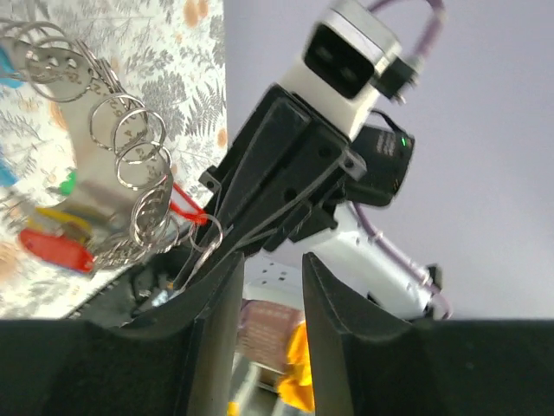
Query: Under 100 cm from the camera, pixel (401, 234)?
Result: yep
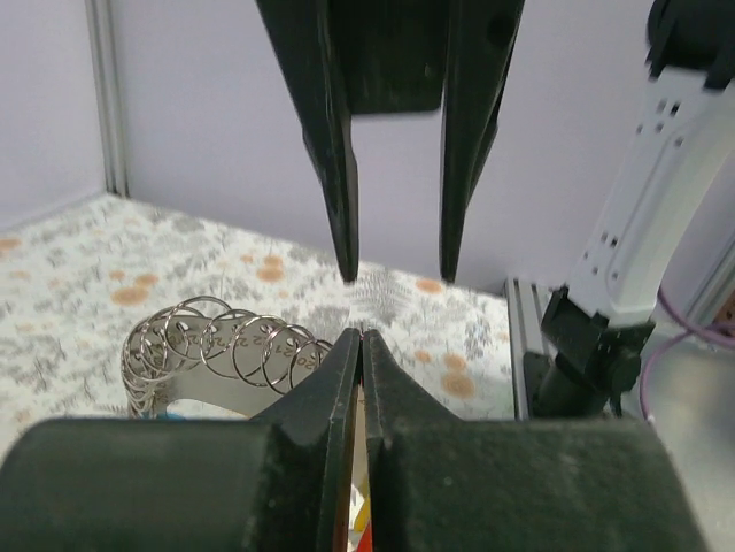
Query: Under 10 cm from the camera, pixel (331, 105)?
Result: nope
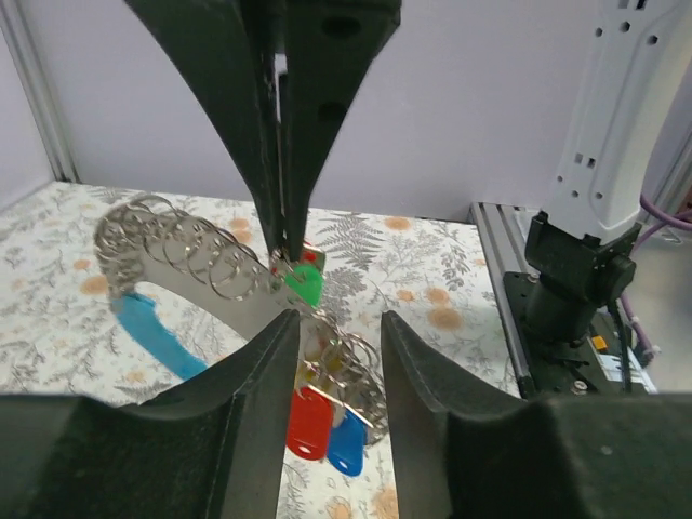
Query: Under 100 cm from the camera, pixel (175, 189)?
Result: yep
